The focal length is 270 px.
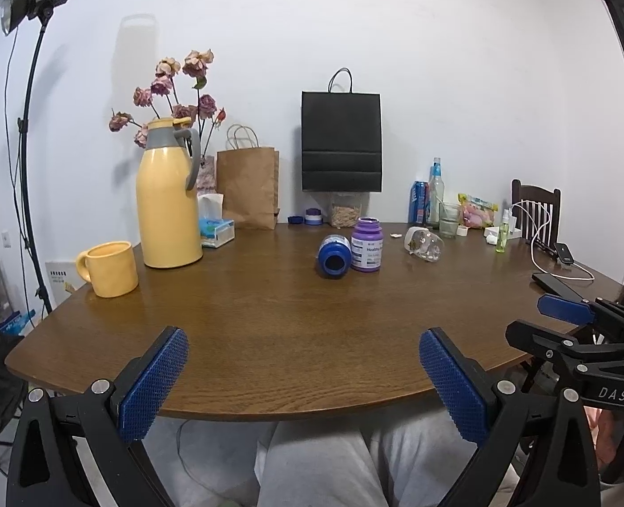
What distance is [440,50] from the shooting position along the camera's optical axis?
0.80m

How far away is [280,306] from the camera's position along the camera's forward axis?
39.4 cm

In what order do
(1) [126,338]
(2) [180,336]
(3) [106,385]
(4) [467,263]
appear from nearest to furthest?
(3) [106,385] → (2) [180,336] → (1) [126,338] → (4) [467,263]

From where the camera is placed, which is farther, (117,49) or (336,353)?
(117,49)

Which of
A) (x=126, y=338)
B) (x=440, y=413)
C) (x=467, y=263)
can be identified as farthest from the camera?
(x=467, y=263)

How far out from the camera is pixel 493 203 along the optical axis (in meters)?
1.06

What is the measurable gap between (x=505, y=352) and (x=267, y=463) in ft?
1.13

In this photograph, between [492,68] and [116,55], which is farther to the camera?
[492,68]

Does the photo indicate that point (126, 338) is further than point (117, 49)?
No

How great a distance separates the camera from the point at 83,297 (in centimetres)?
35.6

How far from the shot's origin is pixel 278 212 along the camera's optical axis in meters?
0.91

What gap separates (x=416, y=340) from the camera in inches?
12.38

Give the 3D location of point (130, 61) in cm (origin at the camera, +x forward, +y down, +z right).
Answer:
(67.8, -73.9, -68.8)

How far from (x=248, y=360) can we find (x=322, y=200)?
0.76 m

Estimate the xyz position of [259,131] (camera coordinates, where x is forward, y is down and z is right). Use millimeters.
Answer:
(856, -416, -178)

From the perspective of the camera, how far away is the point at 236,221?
0.86 meters

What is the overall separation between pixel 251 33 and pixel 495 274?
1060 millimetres

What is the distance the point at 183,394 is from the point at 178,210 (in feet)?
1.25

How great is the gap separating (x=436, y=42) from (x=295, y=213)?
0.94 metres

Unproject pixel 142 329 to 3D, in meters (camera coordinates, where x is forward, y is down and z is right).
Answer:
(0.306, 0.104, -0.226)

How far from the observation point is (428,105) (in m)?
0.88

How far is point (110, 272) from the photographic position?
0.36 m

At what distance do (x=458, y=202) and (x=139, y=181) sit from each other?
1.11 meters
